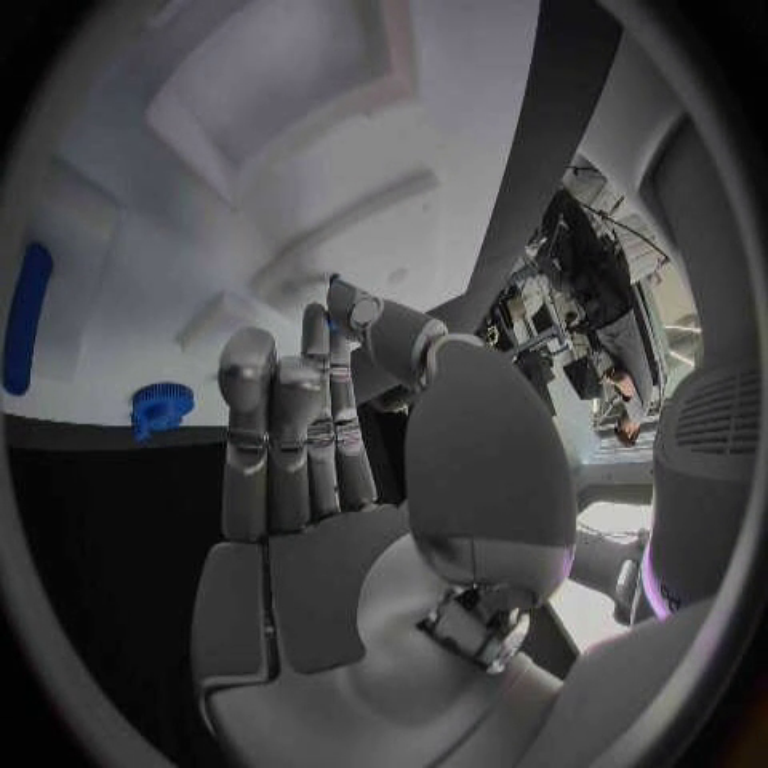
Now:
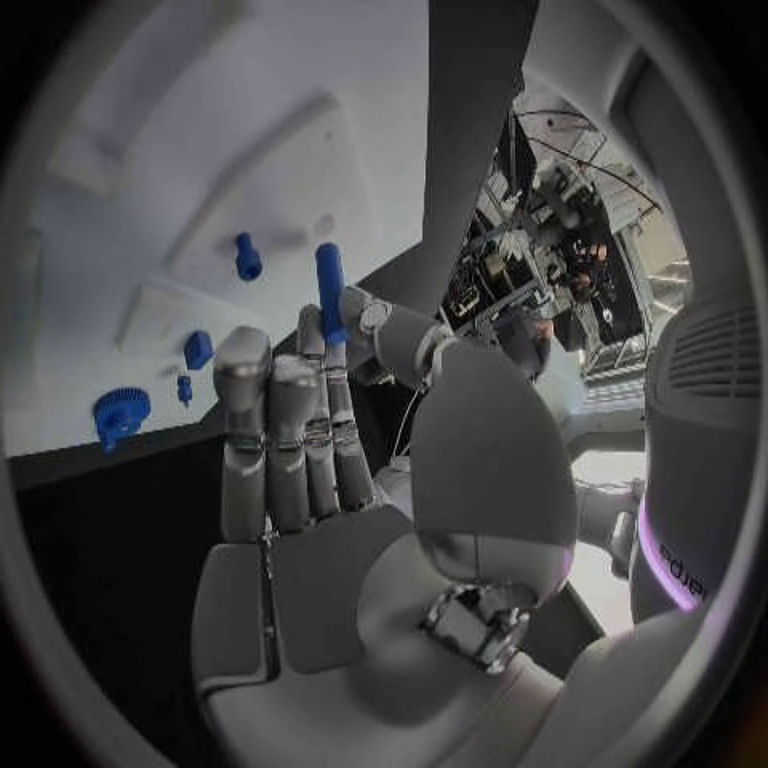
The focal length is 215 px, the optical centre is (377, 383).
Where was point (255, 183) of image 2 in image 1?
[355, 232]
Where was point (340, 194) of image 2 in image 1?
[415, 252]
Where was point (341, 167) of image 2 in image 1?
[423, 231]
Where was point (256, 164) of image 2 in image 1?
[361, 216]
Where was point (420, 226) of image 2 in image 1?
[467, 281]
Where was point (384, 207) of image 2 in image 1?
[445, 265]
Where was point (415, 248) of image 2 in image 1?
[458, 299]
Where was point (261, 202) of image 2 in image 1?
[355, 249]
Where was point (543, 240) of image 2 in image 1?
[563, 287]
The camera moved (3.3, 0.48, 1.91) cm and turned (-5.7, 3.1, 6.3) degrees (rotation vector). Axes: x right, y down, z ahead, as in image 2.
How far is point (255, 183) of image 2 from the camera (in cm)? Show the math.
Match in image 1: (355, 232)
Lens distortion: too large to triangulate
Depth by eye ≈ 7.4 cm
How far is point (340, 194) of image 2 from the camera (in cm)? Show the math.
Match in image 1: (415, 252)
Lens distortion: too large to triangulate
Depth by eye ≈ 11.1 cm
